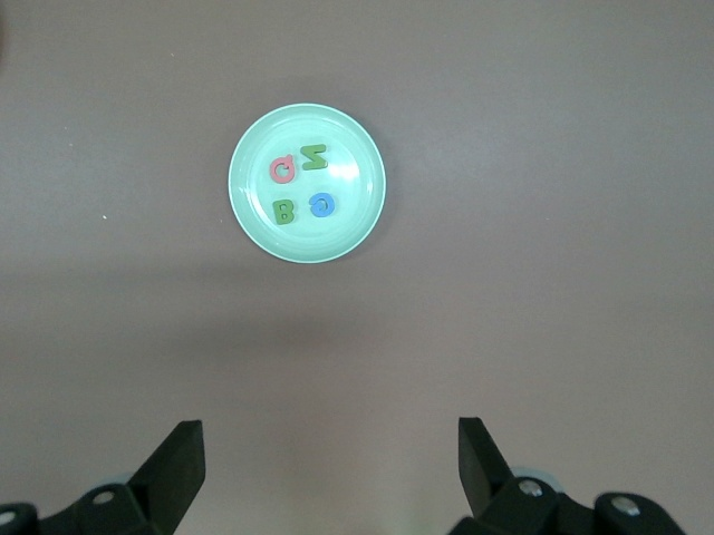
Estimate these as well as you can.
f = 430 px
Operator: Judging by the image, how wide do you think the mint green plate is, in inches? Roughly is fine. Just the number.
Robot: 8
